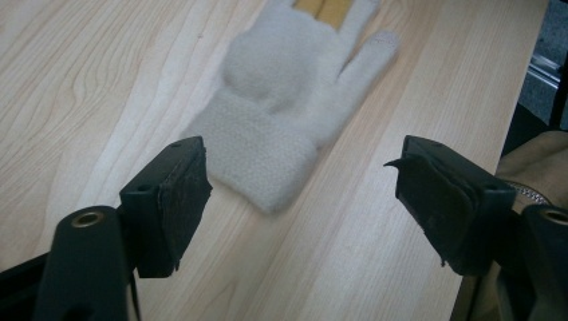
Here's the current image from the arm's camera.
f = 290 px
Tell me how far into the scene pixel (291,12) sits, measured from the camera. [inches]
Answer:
Maybe 8.1 inches.
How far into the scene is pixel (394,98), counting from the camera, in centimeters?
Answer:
It's roughly 21.1 centimeters from the lens.
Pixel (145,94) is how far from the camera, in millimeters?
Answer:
Roughly 195 millimeters from the viewpoint.
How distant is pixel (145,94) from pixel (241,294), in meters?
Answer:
That's roughly 0.143 meters.
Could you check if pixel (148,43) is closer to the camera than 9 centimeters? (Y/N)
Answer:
N
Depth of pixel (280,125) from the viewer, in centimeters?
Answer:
The depth is 18.1 centimeters.
